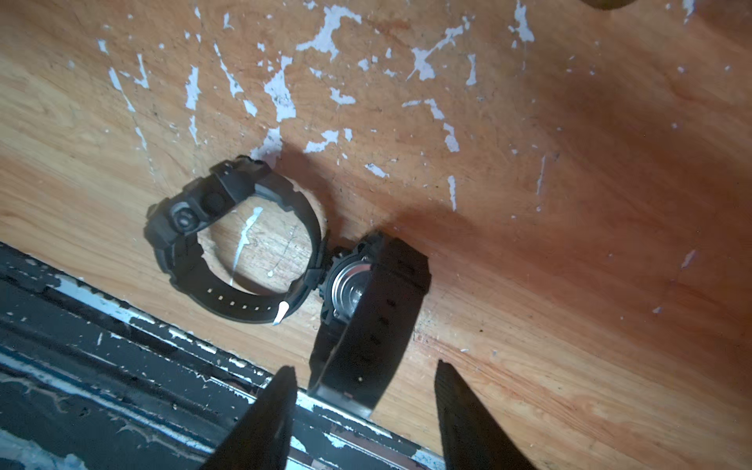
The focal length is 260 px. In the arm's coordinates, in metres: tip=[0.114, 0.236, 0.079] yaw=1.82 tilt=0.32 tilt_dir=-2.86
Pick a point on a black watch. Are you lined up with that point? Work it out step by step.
Black watch: at (241, 178)
Spot straight below the gripper: (369, 362)
Error right in the picture: about -0.054 m
Error up in the picture: about 0.067 m
Picture right, in the arm's axes = (cos(yaw), sin(yaw)) = (cos(1.82), sin(1.82)) = (-0.247, 0.969)
Picture up, in the arm's axes = (-sin(yaw), cos(yaw)) = (-0.969, -0.247)
Move = error right * picture right + error up * picture up = -0.054 * (-0.247, 0.969) + 0.067 * (-0.969, -0.247) = (-0.052, -0.069) m
Target = tip + move = (0.114, 0.236) + (-0.052, -0.069) = (0.062, 0.167) m
Length of the move = sqrt((-0.052)^2 + (-0.069)^2) = 0.086 m
Lined up (within 0.02 m)? 0.086 >= 0.02, so no
